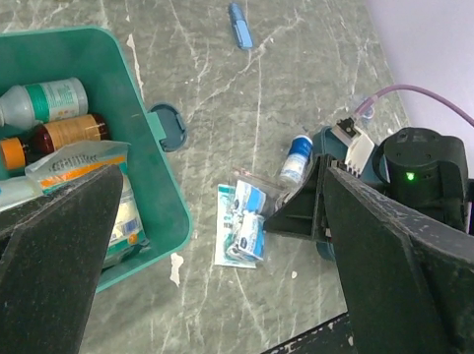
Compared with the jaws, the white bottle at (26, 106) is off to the left.
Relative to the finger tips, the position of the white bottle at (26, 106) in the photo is higher.
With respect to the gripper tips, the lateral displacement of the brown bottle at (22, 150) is 20.5 centimeters left.
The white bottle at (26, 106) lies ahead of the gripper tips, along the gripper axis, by 17.1 centimeters.
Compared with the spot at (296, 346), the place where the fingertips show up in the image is higher.
